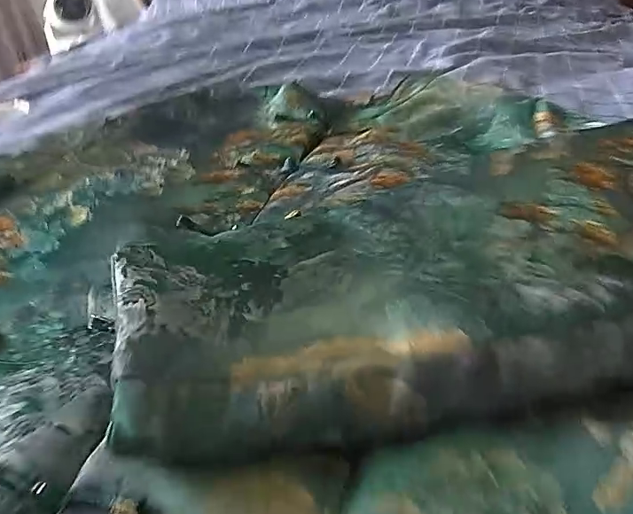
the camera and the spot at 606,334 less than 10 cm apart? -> No.
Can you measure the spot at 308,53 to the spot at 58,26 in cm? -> 162.9 cm.
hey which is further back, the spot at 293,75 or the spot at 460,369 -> The spot at 293,75.
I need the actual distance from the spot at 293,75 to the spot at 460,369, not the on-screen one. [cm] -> 57.1 cm.
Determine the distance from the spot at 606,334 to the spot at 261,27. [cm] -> 101.7 cm.
